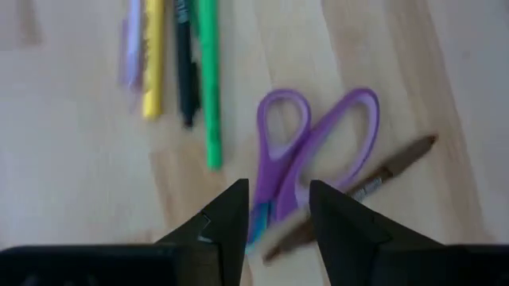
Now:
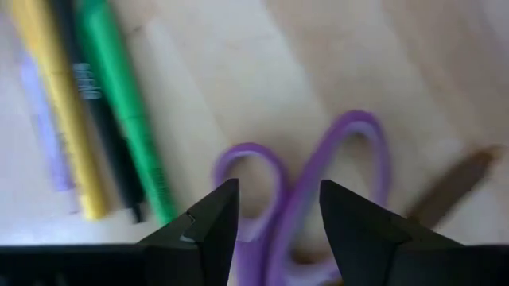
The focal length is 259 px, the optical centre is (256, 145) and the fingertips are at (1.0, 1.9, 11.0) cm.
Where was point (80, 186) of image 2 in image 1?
[147, 84]
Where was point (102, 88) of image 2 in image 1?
[191, 14]
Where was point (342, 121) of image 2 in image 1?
[352, 94]
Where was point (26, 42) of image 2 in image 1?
out of view
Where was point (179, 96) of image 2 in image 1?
[244, 42]
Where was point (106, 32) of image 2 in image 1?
out of view
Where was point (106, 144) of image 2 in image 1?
[179, 58]
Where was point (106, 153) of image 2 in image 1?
[177, 65]
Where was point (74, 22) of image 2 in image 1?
out of view
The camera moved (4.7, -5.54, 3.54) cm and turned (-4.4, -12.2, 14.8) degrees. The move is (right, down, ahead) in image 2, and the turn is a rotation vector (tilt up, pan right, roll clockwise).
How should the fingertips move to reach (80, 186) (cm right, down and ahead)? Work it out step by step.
In image 1: (147, 84)
Lens distortion: small
Corrected for the turn = (147, 84) rotated by (4.4, 12.2, -14.8) degrees = (192, 89)
Parallax in x = 192 - 80 = 112 px
Pixels from centre = 192 - 256 = -64 px
Depth = (focal length × move right - pixels from centre × move ahead) / parallax = (259 × 4.7 - (-64) × 3.54) / 112 = (1217.3 - (-226.56)) / 112 = 1443.86 / 112 = 12.9 cm
Right of the camera = (x - centre x) × depth / focal length = (80 - 256) × 12.9 / 259 = -8.8 cm
Down from the camera = (y - centre y) × depth / focal length = (186 - 145) × 12.9 / 259 = 2.0 cm
From the fingertips = (right, down, depth) - fingertips = (-8.8, 2.0, 12.9) - (1.0, 1.9, 11.0) = (-9.8, 0.1, 1.9) cm
Between the fingers? no
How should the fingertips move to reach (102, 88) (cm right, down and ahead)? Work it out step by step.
In image 1: (191, 14)
Lens distortion: small
Corrected for the turn = (191, 14) rotated by (4.4, 12.2, -14.8) degrees = (212, 9)
Parallax in x = 212 - 102 = 110 px
Pixels from centre = 212 - 256 = -44 px
Depth = (focal length × move right - pixels from centre × move ahead) / parallax = (259 × 4.7 - (-44) × 3.54) / 110 = (1217.3 - (-155.76)) / 110 = 1373.06 / 110 = 12.5 cm
Right of the camera ≈ -7.6 cm
Down from the camera ≈ -2.8 cm
From the fingertips = (right, down, depth) - fingertips = (-7.6, -2.8, 12.5) - (1.0, 1.9, 11.0) = (-8.6, -4.7, 1.5) cm
Between the fingers? no
